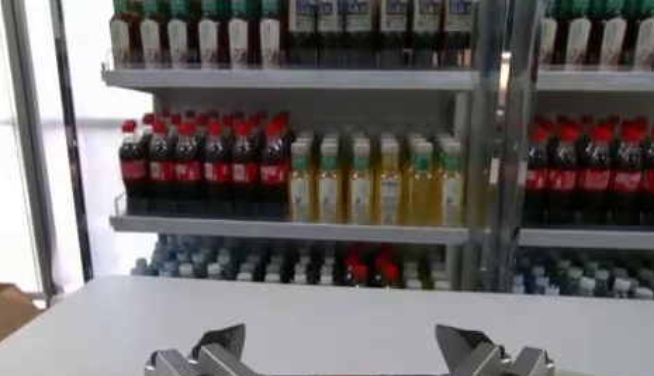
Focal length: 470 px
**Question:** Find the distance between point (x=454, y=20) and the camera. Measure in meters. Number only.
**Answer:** 1.075

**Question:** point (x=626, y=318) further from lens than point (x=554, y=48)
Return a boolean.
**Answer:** false

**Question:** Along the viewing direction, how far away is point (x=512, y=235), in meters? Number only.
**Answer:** 0.998

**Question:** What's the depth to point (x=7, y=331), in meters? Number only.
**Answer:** 1.701

